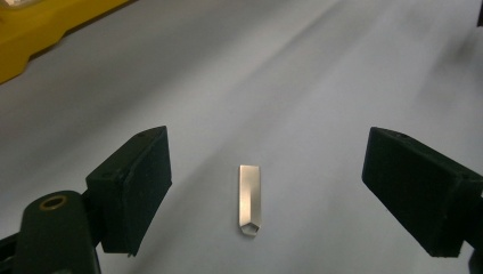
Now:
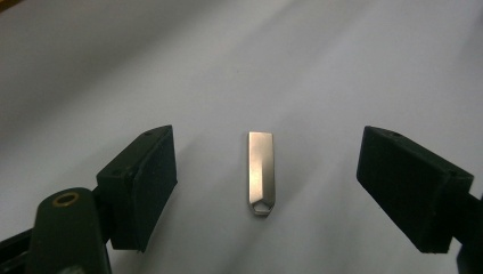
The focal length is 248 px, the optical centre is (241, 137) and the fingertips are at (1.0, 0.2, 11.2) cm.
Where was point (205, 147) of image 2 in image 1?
[201, 178]
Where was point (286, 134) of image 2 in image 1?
[271, 167]
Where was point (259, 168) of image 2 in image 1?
[248, 196]
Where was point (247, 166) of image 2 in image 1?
[238, 194]
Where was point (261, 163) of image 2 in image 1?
[250, 191]
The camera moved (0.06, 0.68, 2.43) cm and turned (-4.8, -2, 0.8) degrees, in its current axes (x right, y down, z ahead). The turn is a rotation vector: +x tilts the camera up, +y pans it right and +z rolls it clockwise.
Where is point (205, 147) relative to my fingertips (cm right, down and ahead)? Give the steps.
In image 1: (201, 178)
Lens distortion: small
Without the rotation = (201, 178) rotated by (4.8, 2, -0.8) degrees = (211, 157)
Disparity in y = 157 - 147 = 10 px
Pixels from centre = 157 - 137 = 20 px
Depth = (focal length * move down - pixels from centre * move ahead) / disparity = (248 * 0.68 - 20 * 2.43) / 10 = (168.64 - 48.6) / 10 = 120.04 / 10 = 12.0 cm
Right of the camera = (x - centre x) * depth / focal length = (205 - 241) * 12.0 / 248 = -1.7 cm
Down from the camera = (y - centre y) * depth / focal length = (147 - 137) * 12.0 / 248 = 0.5 cm
Offset = (right, down, depth) - fingertips = (-1.7, 0.5, 12.0) - (1.0, 0.2, 11.2) = (-2.7, 0.3, 0.8) cm
Is that point where the fingertips would close? maybe
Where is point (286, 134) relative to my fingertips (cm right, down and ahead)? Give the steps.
In image 1: (271, 167)
Lens distortion: small
Without the rotation = (271, 167) rotated by (4.8, 2, -0.8) degrees = (280, 146)
Disparity in y = 146 - 134 = 12 px
Pixels from centre = 146 - 137 = 9 px
Depth = (focal length * move down - pixels from centre * move ahead) / disparity = (248 * 0.68 - 9 * 2.43) / 12 = (168.64 - 21.87) / 12 = 146.77 / 12 = 12.2 cm
Right of the camera = (x - centre x) * depth / focal length = (286 - 241) * 12.2 / 248 = 2.2 cm
Down from the camera = (y - centre y) * depth / focal length = (134 - 137) * 12.2 / 248 = -0.1 cm
Offset = (right, down, depth) - fingertips = (2.2, -0.1, 12.2) - (1.0, 0.2, 11.2) = (1.2, -0.3, 1.0) cm
Is that point where the fingertips would close? maybe
